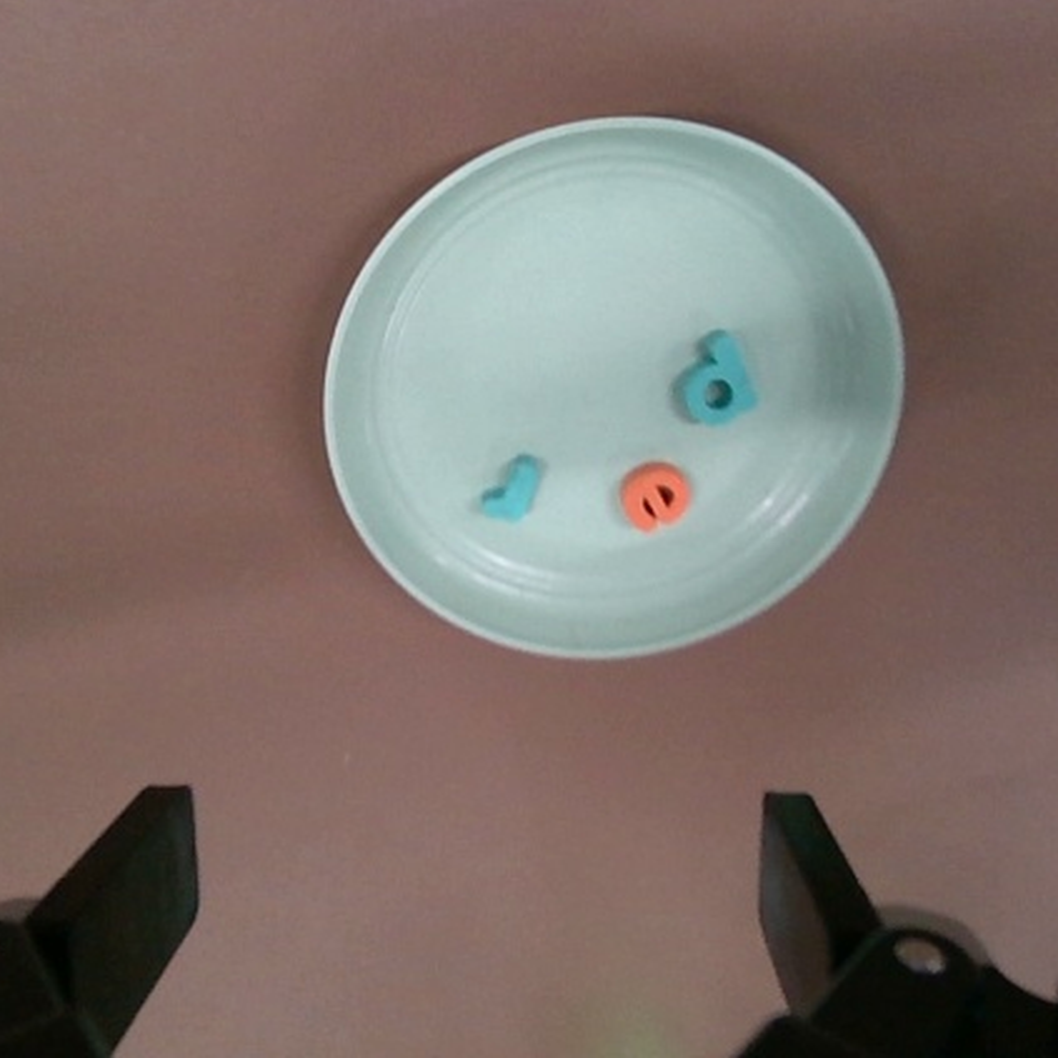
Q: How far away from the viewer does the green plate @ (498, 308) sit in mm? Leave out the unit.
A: 330
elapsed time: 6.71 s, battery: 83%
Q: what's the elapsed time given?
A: the elapsed time is 6.71 s.
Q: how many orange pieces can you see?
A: there's just one orange piece.
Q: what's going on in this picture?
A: a pale green plate with a few small letter-like pieces on it sits on a brownish surface, with two dark gripper fingers at the bottom edge.
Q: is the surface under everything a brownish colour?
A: yes, it's a pinkish brown
